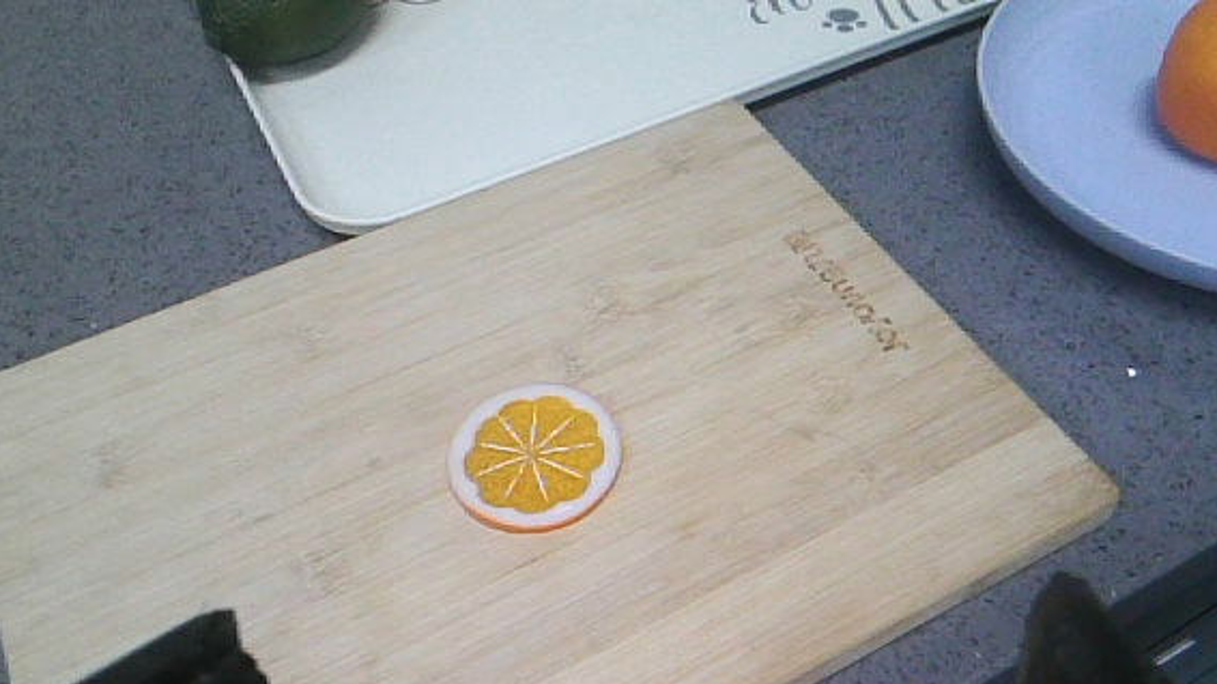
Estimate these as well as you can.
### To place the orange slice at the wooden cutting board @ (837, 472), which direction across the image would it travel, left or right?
Right.

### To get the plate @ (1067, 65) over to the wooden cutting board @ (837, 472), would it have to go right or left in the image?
Left.

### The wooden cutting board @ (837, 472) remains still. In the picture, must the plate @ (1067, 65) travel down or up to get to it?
Down.

